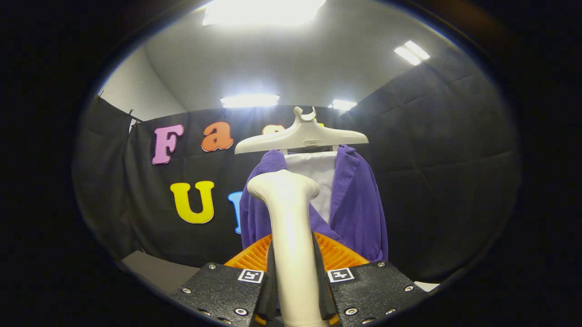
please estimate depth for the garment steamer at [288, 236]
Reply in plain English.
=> 10 centimeters.
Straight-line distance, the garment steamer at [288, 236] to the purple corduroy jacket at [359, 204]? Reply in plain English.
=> Estimated: 28 centimeters.
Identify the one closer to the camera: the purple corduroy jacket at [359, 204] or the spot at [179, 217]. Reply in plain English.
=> I'd say the purple corduroy jacket at [359, 204].
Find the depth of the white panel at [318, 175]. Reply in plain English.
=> It's 35 centimeters away.
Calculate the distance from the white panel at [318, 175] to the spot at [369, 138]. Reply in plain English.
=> About 76 centimeters apart.
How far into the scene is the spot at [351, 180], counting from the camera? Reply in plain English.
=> That's 33 centimeters.
